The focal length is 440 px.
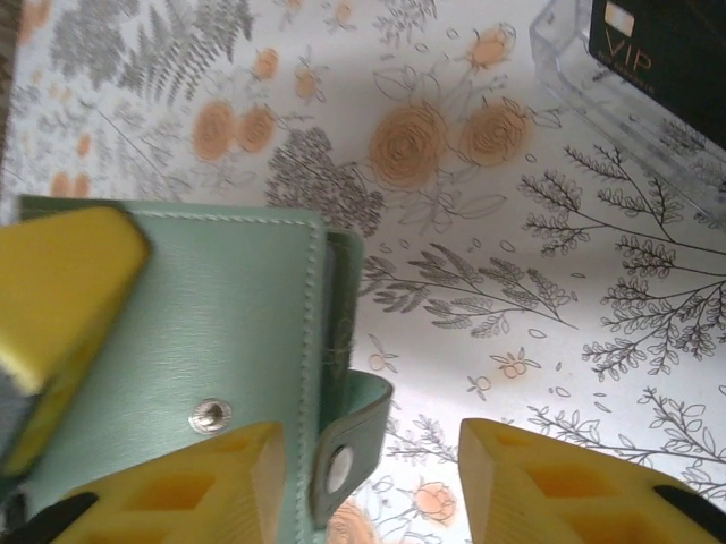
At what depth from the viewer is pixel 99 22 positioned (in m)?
0.38

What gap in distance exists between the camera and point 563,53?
0.17m

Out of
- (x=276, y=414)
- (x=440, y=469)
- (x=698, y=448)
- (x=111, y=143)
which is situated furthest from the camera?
(x=111, y=143)

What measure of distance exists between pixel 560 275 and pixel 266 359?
0.12 meters

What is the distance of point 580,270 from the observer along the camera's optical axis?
0.17 metres

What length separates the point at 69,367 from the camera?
0.09m

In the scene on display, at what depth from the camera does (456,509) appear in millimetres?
187

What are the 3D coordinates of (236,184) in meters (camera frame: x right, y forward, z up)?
(-0.080, 0.274, 0.054)

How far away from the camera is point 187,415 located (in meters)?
0.11

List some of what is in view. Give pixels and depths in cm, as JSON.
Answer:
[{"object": "card holder", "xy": [216, 329], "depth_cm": 10.7}]

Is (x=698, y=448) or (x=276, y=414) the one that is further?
(x=698, y=448)

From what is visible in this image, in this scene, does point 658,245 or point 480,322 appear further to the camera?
point 480,322

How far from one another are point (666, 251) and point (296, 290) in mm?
130

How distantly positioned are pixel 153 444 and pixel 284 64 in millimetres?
222

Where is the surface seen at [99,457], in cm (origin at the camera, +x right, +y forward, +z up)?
(-6.6, 10.9, -4.6)

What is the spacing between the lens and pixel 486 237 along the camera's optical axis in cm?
18.7

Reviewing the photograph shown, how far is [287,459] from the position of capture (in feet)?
0.35

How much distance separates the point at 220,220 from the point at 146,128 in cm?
27.8
